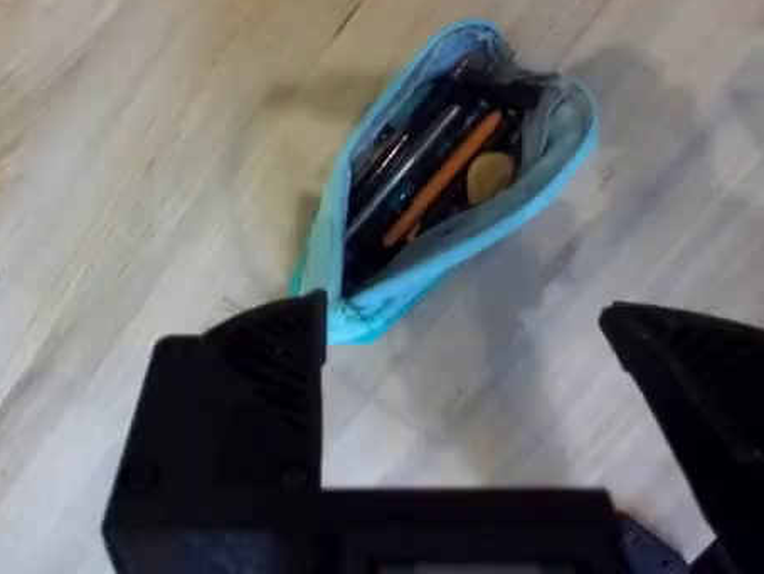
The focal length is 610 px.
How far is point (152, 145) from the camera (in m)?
0.456
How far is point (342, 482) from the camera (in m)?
0.475
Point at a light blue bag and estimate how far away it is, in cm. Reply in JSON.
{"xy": [559, 125], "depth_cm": 37.8}
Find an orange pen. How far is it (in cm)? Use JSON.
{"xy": [485, 128], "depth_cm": 40.7}
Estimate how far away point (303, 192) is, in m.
0.451
